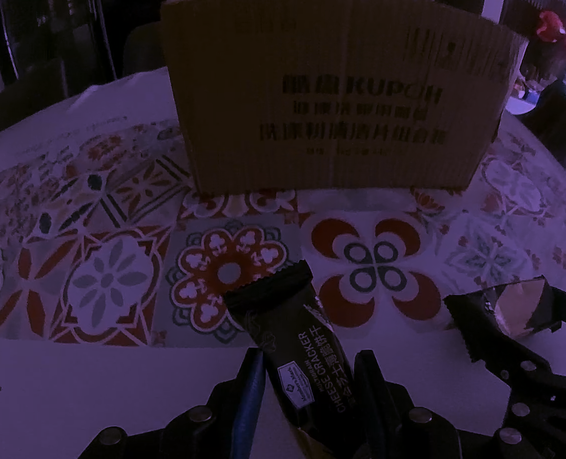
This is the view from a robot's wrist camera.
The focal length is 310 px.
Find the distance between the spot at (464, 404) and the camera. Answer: 12.0 centimeters
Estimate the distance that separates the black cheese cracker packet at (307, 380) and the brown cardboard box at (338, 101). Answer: 15.8 centimeters
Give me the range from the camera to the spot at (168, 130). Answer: 32.9 centimeters
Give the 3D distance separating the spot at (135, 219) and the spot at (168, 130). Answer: 14.8 centimeters
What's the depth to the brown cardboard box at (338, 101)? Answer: 17.9 centimeters
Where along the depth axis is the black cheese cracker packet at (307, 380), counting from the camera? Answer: 10.6 centimeters
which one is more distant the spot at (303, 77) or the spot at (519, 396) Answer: The spot at (303, 77)
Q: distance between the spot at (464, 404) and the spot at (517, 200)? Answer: 21.3 centimeters
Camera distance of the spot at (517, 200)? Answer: 23.4 centimeters
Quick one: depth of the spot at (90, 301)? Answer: 17.7 centimeters
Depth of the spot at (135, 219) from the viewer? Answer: 22.7 centimeters
